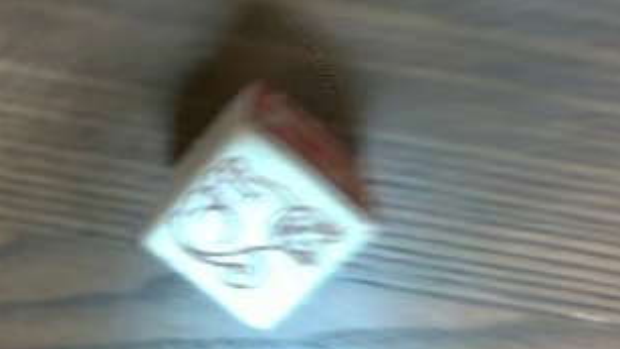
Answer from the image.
**Find the depth of point (243, 247). Give it in centimetres. Just the number.**
11.5

**Find the depth of point (263, 273). Give it in centimetres. Just the number.**
11.7

**Find the depth of point (497, 343). Give it in centimetres. Just the number.**
15.7

**Find the depth of point (112, 188). Give it in centimetres. Just the number.**
14.3

**Find the depth of point (166, 7). Give it in centimetres. Just the number.**
12.8

**Find the depth of point (360, 253). Give it in centimetres. Just the number.**
14.9

**Give me the depth of point (330, 47). Give it in centimetres. Just the number.**
13.2

**Can you estimate how far point (166, 7) is from point (330, 47)? Give it in centimetres. Just the number.**
3.3

